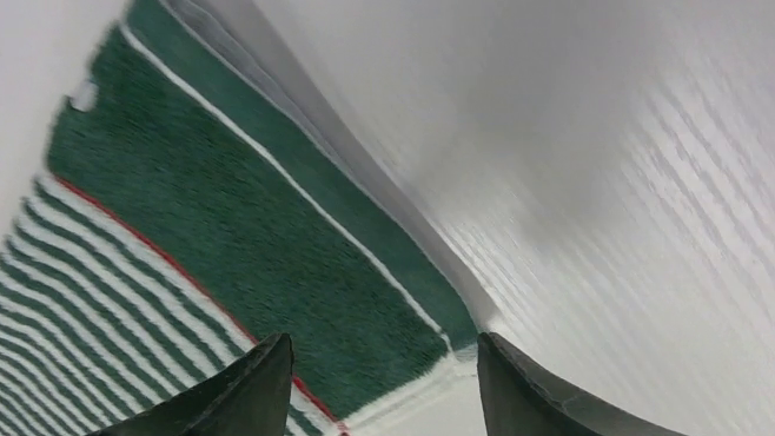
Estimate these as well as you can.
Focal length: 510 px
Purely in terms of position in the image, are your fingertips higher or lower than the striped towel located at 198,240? Lower.
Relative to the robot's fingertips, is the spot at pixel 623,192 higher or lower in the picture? Higher.
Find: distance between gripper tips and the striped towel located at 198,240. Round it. About 11 cm.
